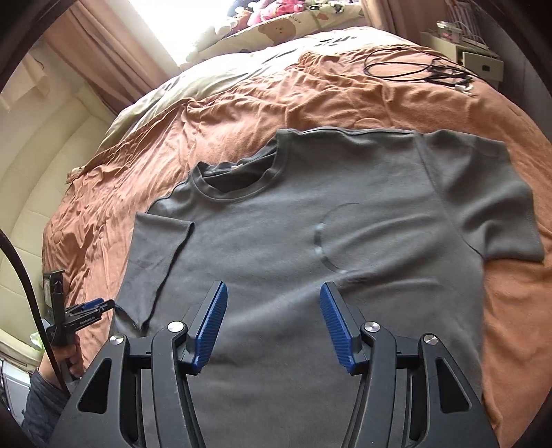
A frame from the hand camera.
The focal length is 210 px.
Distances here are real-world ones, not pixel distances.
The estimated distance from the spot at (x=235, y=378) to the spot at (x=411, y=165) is 40.3 cm.
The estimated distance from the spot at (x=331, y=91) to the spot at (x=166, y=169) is 50.2 cm.
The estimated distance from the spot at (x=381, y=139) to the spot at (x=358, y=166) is 7.5 cm.
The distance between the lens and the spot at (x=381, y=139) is 32.3 cm.
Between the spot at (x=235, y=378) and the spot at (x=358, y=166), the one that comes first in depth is the spot at (x=235, y=378).
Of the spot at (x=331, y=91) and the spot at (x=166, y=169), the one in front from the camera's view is the spot at (x=331, y=91).
